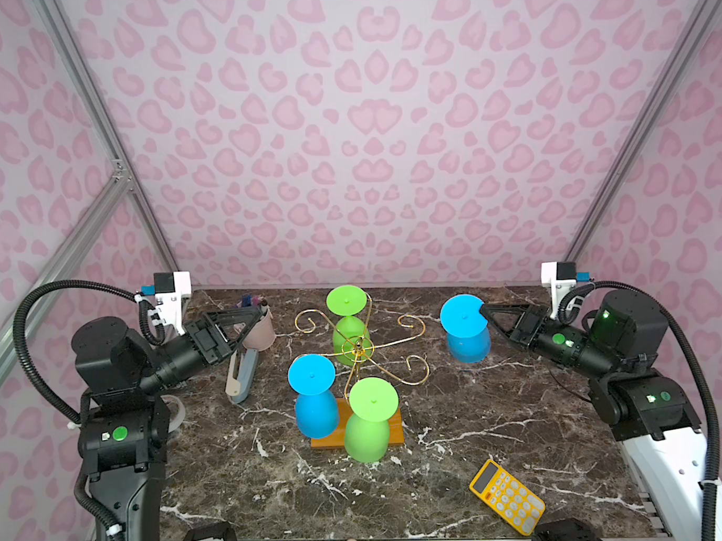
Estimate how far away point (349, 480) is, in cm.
85.8
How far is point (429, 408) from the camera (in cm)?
96.6
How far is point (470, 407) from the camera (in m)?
0.96
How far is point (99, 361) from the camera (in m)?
0.41
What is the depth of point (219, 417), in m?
0.96
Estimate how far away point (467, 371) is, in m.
1.03
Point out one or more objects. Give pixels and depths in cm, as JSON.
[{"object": "gold wire glass rack", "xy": [361, 348], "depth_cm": 68.7}, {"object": "orange wooden rack base", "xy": [396, 427], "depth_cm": 91.8}]
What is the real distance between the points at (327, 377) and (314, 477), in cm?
34.9
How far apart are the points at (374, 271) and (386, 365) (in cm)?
32.5
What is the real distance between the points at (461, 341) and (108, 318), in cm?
54.0
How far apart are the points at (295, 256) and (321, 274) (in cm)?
10.5
